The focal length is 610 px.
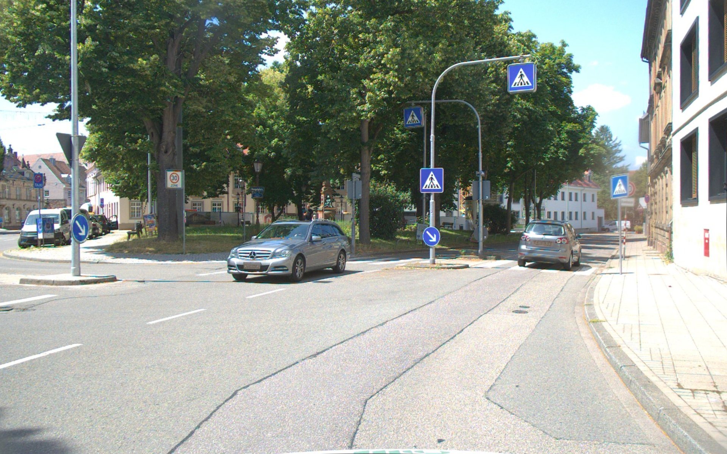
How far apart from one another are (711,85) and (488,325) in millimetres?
11442

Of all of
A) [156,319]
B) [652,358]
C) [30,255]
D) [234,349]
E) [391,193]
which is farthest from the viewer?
[391,193]

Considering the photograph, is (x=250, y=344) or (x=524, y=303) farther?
(x=524, y=303)

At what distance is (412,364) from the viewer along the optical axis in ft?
21.4

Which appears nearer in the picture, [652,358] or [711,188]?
[652,358]

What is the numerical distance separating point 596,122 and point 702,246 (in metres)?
38.1

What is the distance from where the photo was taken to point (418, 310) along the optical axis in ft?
33.6

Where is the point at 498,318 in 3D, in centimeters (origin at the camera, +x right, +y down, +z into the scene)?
(204, 143, 970)

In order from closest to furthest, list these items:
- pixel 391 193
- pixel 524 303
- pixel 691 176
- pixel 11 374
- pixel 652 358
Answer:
pixel 11 374 → pixel 652 358 → pixel 524 303 → pixel 691 176 → pixel 391 193

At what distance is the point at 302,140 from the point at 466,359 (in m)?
25.6

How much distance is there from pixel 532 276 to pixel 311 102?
53.6 ft

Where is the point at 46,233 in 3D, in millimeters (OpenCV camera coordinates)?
(-14217, 449, 26860)

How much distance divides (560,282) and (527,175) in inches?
1982

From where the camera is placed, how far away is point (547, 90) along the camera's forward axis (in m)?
46.8

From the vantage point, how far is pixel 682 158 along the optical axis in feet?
66.1

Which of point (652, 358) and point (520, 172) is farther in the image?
point (520, 172)

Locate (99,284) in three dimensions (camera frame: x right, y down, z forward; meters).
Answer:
(-5.78, 1.25, 13.06)

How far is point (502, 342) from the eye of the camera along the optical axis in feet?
25.8

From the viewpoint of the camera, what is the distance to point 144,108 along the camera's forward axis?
80.7 feet

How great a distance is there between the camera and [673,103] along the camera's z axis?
72.5 feet

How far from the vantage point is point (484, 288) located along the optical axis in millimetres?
13502

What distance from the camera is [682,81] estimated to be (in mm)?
20453

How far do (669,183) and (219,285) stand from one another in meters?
20.0
